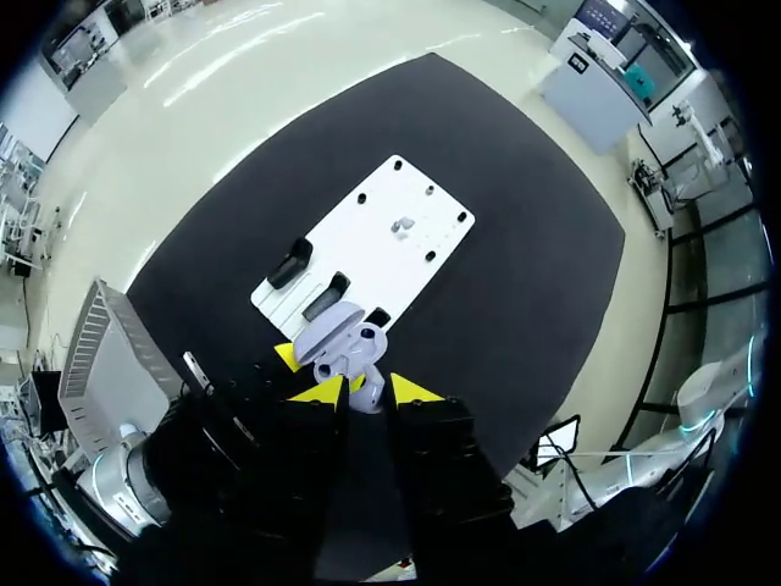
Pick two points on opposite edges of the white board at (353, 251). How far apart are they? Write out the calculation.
Physical size ~ 15.8 cm
Edge pixels: (321, 221), (409, 304)
Apparent size = sqrt((409 - 321)**2 + (304 - 221)**2) = 121 px
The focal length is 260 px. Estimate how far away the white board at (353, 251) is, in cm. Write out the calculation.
Distance = focal length * physical size / apparent size = 260 * 15.8 / 121 = 34.0 cm
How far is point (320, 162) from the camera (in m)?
0.355
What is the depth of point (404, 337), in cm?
31.7
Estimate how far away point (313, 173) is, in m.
0.350
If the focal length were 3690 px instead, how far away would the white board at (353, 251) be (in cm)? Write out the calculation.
Distance = focal length * physical size / apparent size = 3690 * 15.8 / 121 = 481.8 cm
